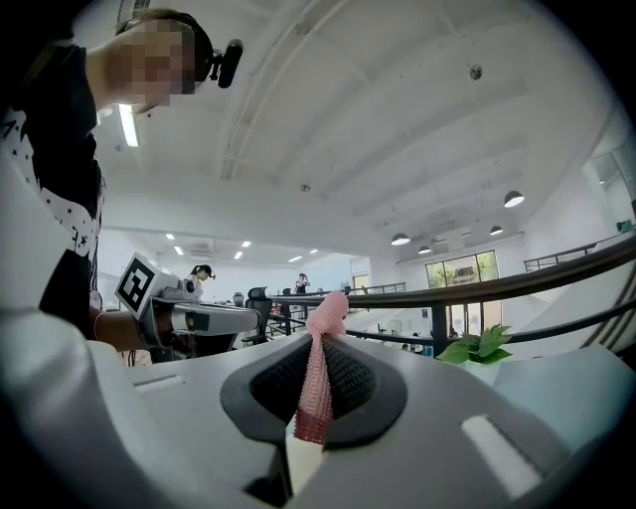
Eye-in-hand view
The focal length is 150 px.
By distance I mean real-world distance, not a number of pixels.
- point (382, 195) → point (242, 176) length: 379 cm
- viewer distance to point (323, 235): 432 cm
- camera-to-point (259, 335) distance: 143 cm
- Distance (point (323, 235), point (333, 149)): 228 cm
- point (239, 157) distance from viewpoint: 220 cm
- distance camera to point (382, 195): 412 cm
